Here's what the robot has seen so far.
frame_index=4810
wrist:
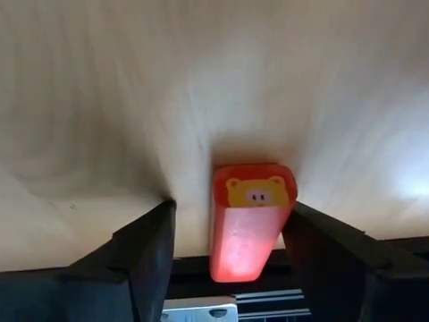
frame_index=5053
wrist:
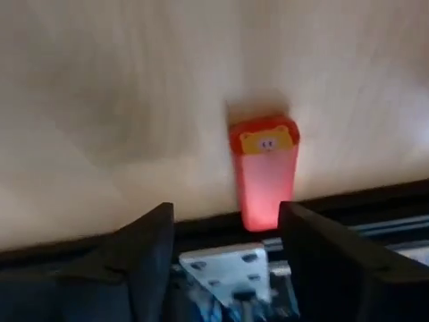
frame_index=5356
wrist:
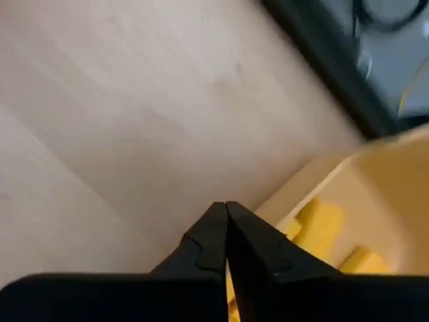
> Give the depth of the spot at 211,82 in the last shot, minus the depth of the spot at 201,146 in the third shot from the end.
96 mm
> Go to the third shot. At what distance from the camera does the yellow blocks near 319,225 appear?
179 mm
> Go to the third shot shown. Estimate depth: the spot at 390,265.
210 mm
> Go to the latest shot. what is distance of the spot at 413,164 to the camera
177 mm
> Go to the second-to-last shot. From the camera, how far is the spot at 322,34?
82 mm
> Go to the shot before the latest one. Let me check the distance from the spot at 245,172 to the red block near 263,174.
7 mm
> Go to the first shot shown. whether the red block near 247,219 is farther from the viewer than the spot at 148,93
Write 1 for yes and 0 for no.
1
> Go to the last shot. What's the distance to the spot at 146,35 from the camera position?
164 mm
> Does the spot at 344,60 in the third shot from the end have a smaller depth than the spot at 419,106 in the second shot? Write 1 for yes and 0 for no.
1
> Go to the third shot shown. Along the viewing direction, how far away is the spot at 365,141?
203 mm
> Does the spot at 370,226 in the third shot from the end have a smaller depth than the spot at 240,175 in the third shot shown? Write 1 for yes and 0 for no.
1
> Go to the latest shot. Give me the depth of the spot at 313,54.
185 mm
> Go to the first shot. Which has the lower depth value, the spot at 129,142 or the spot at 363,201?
the spot at 129,142
